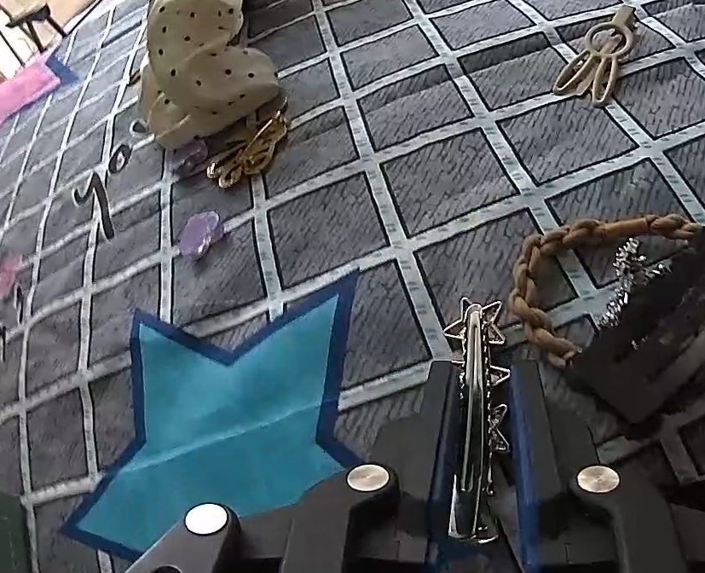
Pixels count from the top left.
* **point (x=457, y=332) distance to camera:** 14cm
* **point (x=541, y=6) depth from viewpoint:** 20cm
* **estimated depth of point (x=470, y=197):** 16cm
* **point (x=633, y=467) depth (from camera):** 11cm
